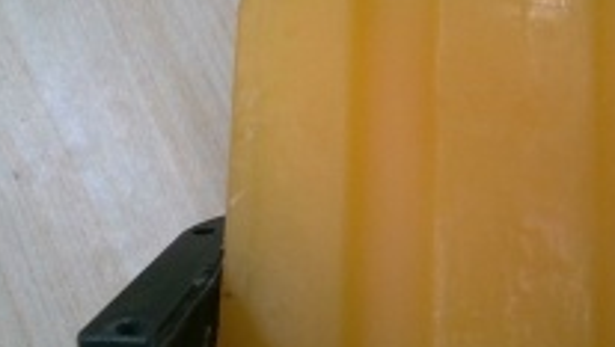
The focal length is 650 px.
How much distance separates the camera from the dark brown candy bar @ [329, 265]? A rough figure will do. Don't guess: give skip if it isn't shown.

skip

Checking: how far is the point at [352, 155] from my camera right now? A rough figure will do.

0.08 m

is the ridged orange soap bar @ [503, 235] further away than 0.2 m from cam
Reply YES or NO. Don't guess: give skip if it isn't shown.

NO

